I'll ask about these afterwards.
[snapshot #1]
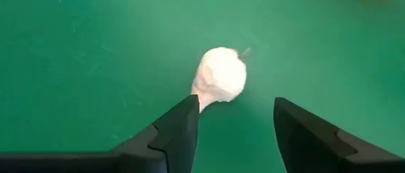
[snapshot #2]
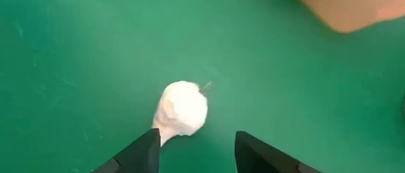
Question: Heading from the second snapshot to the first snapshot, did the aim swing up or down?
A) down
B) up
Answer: A

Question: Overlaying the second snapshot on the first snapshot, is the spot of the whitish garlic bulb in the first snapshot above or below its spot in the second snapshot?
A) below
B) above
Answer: B

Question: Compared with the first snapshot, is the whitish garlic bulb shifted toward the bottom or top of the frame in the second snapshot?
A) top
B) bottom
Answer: B

